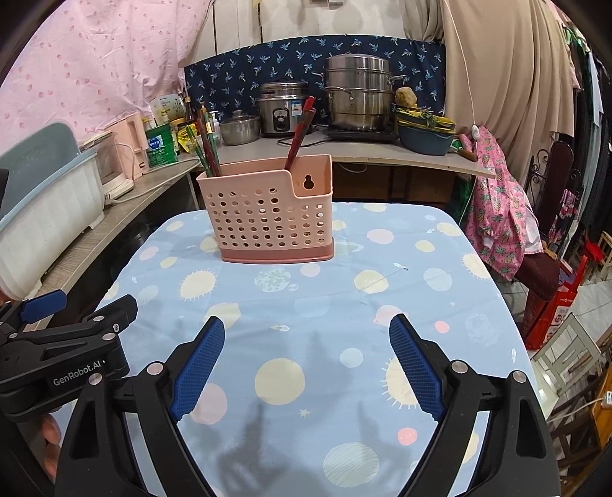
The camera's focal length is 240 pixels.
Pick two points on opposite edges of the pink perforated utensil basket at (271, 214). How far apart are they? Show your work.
True span ~ 16.0 cm
Edge pixels: (263, 159), (268, 263)
Span in pixels = sqrt((268 - 263)**2 + (263 - 159)**2) = 104 px
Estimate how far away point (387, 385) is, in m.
0.206
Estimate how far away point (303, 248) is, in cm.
35.6
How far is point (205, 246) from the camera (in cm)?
41.8
